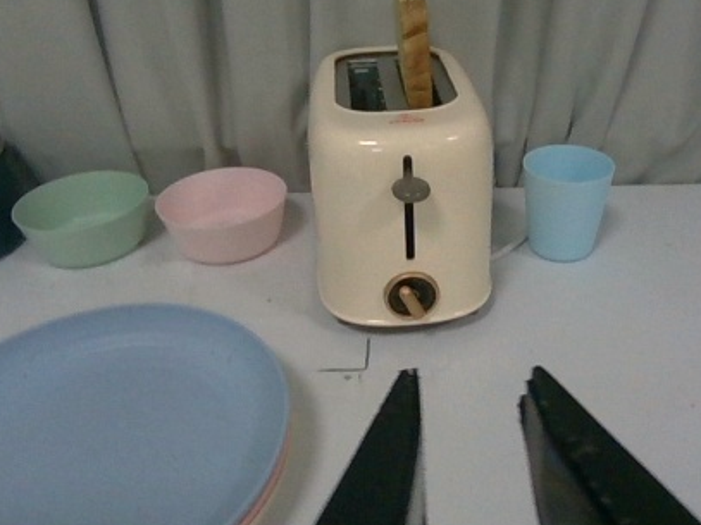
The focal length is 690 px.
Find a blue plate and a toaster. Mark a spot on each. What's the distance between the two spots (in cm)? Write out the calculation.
Blue plate: at (81, 462), depth ≈ 41.2 cm
Toaster: at (398, 172), depth ≈ 45.1 cm
Offset across the image ≈ 26.2 cm
Depth offset = 45.1 − 41.2 = 3.9 cm
Straight-line distance = √(offset across the image² + depth offset²) = √(26.2² + 3.9²) = 26.5 cm
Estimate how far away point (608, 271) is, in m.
0.590
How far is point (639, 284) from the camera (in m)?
0.570
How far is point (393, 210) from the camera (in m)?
0.463
